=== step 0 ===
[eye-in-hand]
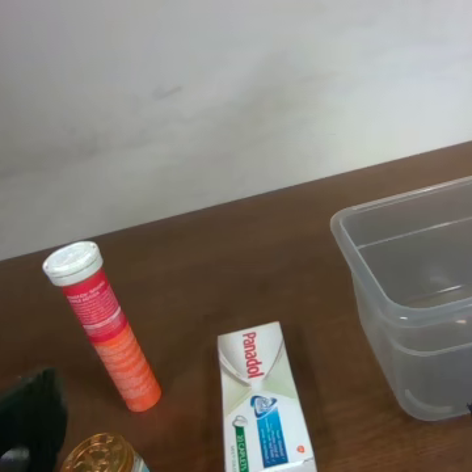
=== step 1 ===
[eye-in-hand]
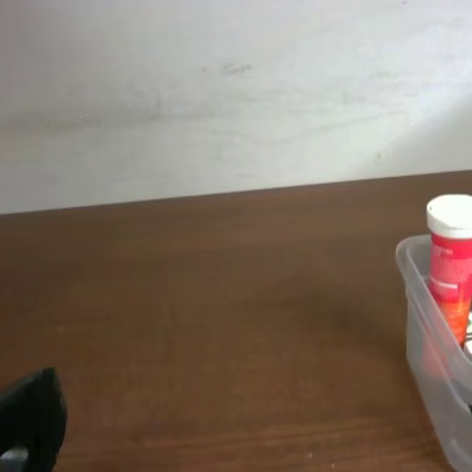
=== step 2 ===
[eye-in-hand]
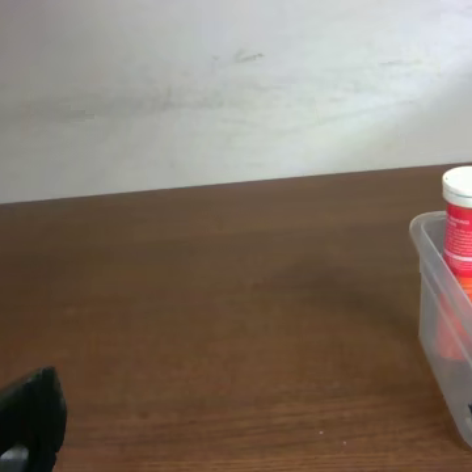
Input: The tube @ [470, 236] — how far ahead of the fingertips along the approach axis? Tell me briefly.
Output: 15.4 cm forward.
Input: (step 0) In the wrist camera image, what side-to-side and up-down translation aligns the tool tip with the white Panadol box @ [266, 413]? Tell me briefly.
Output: About 0.4 cm left and 14.4 cm down.
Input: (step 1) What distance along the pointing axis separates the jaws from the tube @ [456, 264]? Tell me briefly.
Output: About 15.1 cm.
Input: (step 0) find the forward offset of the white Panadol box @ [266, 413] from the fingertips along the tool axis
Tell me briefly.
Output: 11.9 cm in the pointing direction.
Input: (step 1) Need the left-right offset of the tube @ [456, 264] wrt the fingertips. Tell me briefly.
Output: Maybe 11.0 cm right.
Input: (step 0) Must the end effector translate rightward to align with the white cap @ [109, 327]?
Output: nope
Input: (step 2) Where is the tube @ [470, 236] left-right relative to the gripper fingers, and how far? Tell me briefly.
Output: That's 11.6 cm right.
